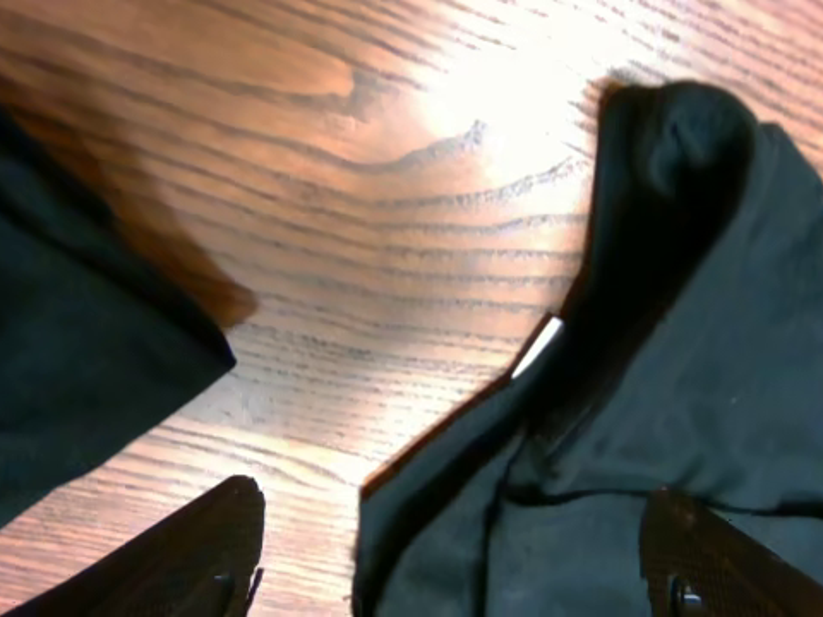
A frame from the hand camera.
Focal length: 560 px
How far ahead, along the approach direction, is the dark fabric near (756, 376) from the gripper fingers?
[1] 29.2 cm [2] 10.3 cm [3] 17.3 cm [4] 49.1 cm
[2]

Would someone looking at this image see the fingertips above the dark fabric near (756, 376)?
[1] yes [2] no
[2]

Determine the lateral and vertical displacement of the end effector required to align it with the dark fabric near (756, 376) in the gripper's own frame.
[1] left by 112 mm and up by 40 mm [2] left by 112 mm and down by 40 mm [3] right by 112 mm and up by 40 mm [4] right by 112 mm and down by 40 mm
[4]

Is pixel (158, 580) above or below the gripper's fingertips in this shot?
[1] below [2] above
[1]

